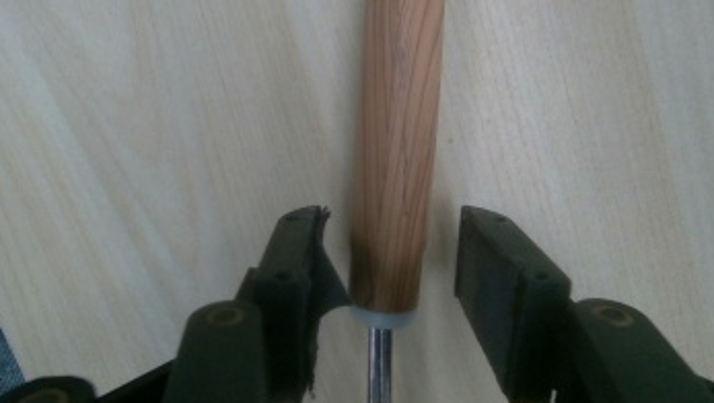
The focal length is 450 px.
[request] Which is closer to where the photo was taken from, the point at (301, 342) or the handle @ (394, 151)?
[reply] the point at (301, 342)
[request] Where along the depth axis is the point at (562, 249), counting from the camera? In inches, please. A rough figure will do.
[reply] about 5 inches
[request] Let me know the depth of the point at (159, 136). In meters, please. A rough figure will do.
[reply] about 0.12 meters
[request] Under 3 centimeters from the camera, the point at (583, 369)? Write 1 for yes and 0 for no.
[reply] 0
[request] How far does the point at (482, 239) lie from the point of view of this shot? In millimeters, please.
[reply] about 86 millimeters
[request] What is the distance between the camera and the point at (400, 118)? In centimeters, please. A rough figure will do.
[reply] about 11 centimeters
